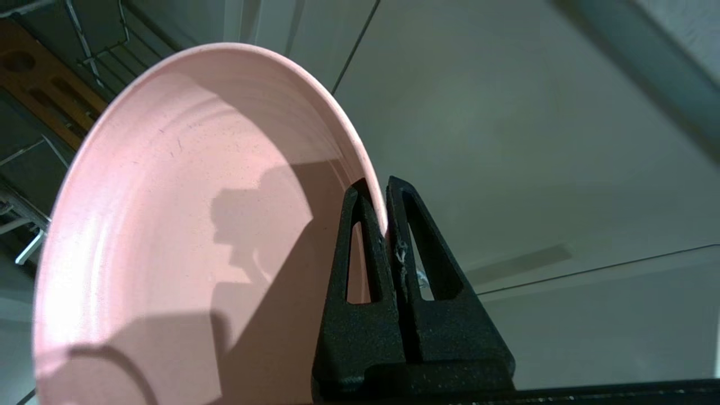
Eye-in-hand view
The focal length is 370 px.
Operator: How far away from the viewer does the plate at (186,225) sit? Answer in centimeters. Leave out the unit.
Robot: 20.3
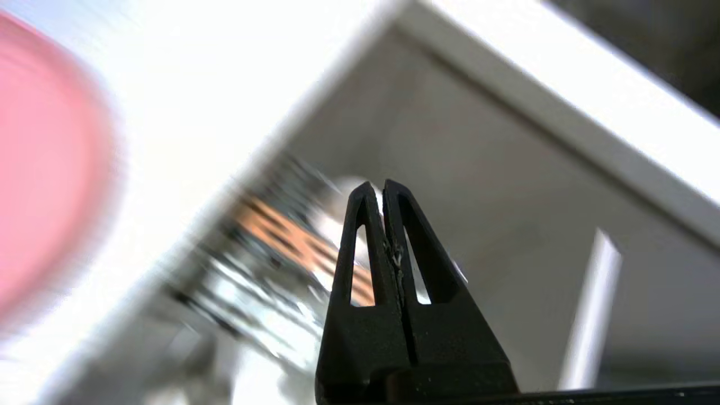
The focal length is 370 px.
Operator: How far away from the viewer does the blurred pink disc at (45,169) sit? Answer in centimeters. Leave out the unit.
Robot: 20.2
